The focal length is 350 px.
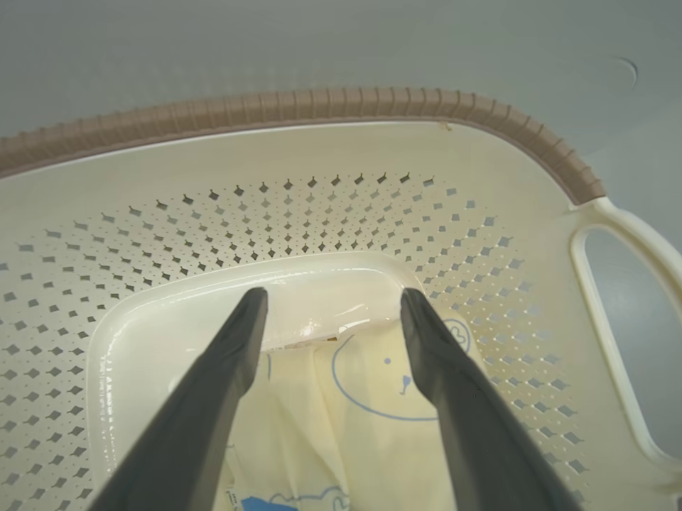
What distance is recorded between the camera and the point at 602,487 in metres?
0.14

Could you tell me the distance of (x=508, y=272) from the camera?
17.7 cm

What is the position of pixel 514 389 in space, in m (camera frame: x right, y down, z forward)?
(0.091, 0.070, 0.184)

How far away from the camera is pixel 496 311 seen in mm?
191

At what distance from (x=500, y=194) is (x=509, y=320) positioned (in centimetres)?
6.9

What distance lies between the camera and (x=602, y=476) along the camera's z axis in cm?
14.1

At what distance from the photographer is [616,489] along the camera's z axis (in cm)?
13.6

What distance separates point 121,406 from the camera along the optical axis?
242mm

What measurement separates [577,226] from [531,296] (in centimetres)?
4.5

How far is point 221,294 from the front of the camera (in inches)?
10.00

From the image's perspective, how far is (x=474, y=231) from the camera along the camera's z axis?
0.597 ft

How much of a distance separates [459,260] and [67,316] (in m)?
0.24

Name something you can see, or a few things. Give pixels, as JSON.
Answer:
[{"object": "clothes", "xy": [369, 397]}]

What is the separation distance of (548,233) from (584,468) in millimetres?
102

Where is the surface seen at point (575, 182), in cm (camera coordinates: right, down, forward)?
(8.7, -2.7, 12.8)
